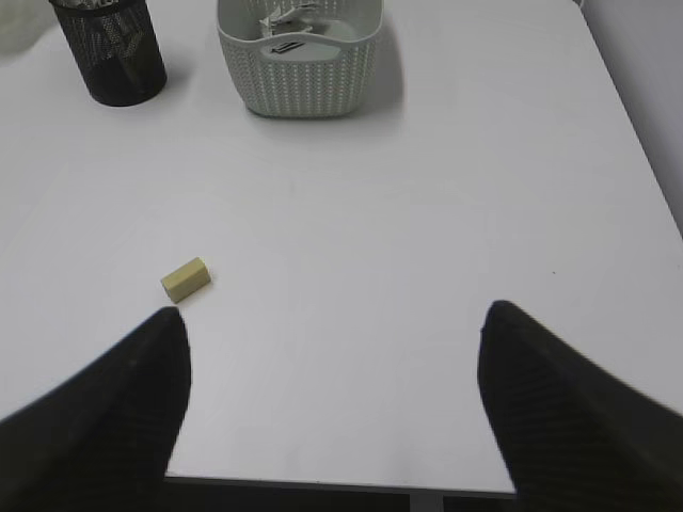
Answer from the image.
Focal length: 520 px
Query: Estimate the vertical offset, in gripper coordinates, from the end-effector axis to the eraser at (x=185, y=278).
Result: down 104 mm
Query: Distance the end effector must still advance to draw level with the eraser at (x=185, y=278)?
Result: 222 mm
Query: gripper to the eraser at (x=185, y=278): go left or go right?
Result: left
